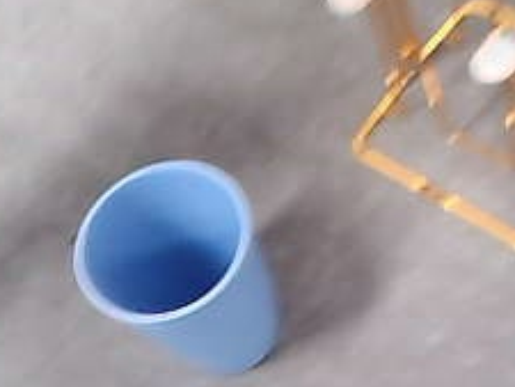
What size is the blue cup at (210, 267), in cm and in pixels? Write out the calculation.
Actual size ~ 10.4 cm
Edges: (94, 204), (277, 304)
Apparent size = sqrt((277 - 94)**2 + (304 - 204)**2) = 209 px
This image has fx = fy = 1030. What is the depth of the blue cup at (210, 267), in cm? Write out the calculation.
Depth = focal length * actual size / apparent size = 1030 * 10.4 / 209 = 51.3 cm
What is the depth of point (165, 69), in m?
0.66
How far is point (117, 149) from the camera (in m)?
0.64
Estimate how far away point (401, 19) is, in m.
0.56
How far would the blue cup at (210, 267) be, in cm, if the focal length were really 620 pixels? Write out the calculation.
Depth = focal length * actual size / apparent size = 620 * 10.4 / 209 = 30.9 cm
